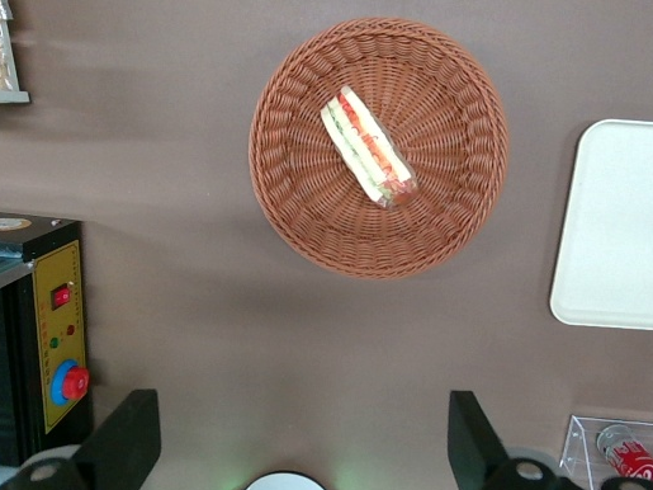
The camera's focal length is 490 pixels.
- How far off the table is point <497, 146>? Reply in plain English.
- Its height is 0.057 m.
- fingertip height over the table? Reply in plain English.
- I'd estimate 0.473 m.
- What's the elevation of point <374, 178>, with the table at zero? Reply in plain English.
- It's 0.102 m up.
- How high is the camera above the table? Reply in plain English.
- The camera is at 0.616 m.
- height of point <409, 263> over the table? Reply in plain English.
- It's 0.047 m up.
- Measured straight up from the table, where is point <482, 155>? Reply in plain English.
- It's 0.037 m up.
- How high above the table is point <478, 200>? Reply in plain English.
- Its height is 0.049 m.
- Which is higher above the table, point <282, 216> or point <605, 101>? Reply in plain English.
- Point <282, 216> is higher.
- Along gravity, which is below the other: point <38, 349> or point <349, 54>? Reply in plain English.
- It's point <349, 54>.
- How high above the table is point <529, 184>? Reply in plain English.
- It's 0.000 m up.
